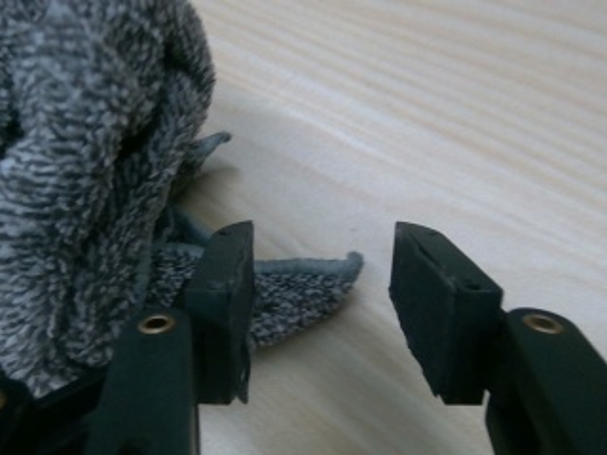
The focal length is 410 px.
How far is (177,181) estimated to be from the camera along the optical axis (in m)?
0.14

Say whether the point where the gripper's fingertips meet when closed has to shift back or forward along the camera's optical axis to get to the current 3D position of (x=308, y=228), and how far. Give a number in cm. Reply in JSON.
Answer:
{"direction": "forward", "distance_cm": 2.8}

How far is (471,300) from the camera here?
70 millimetres

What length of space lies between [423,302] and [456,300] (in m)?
0.01

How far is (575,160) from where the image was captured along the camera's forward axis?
144mm

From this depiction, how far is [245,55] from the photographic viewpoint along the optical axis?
0.18 metres

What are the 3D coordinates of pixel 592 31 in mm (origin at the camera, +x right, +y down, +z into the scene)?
(115, -79, 168)

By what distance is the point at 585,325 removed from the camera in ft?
0.40

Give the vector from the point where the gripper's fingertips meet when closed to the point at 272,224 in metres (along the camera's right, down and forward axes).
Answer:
(-0.015, -0.007, 0.029)

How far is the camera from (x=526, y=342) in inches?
2.50

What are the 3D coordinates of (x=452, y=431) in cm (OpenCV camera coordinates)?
(4.0, 5.5, 11.2)

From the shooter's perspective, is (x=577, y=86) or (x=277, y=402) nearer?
(x=277, y=402)

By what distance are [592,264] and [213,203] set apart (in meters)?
0.12

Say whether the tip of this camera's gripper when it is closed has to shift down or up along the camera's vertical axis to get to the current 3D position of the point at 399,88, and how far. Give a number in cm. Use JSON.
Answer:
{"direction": "up", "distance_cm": 6.1}

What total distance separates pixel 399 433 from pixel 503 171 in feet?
0.30

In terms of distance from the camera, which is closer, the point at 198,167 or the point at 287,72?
the point at 198,167

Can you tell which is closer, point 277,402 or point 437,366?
point 437,366

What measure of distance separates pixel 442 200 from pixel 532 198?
2.9 centimetres

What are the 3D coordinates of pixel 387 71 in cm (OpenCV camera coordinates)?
(3.4, -6.3, 16.7)

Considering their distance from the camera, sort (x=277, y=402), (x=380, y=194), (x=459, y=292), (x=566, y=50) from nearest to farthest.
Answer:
(x=459, y=292) < (x=277, y=402) < (x=380, y=194) < (x=566, y=50)

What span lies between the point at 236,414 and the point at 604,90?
0.562 feet

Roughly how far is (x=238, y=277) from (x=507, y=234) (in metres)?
0.10

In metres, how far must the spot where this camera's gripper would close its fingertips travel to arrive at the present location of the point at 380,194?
0.04

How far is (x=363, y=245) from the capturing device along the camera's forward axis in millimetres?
136

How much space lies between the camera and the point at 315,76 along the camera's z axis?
16.9 centimetres

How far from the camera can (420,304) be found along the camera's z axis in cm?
8.4

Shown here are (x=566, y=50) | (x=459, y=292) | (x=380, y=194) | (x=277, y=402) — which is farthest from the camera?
(x=566, y=50)
